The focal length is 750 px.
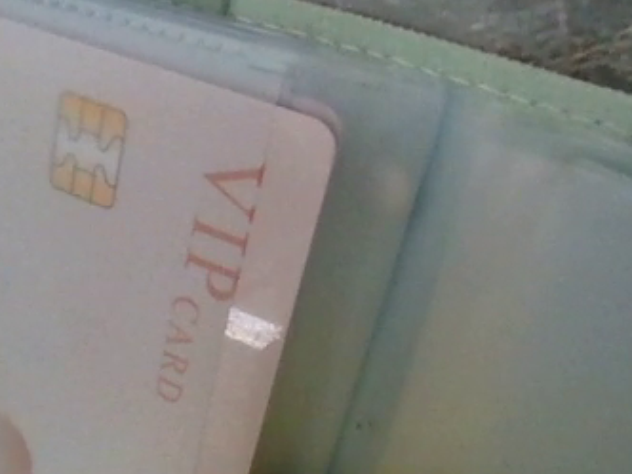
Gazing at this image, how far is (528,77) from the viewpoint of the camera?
0.07m

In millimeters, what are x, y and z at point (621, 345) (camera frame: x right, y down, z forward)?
(30, 11, 74)

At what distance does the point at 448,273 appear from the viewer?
0.253 feet

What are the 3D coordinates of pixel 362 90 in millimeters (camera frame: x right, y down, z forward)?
(4, -14, 73)

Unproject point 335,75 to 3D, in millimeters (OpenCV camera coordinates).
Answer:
(2, -16, 72)

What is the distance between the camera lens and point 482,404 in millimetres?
80

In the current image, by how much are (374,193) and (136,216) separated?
0.03 metres

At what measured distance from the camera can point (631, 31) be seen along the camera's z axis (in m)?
0.07

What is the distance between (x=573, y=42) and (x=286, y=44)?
0.03m

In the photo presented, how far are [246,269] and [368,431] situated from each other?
0.02 meters

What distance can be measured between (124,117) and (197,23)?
0.50 inches

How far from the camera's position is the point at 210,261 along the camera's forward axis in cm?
8.0

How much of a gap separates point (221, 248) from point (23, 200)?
0.03 meters

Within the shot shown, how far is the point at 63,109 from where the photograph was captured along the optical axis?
81mm

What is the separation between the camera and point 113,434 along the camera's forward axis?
0.09 metres

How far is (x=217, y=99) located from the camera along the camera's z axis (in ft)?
0.25

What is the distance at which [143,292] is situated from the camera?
0.277 ft

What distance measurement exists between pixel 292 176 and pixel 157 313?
0.02 metres
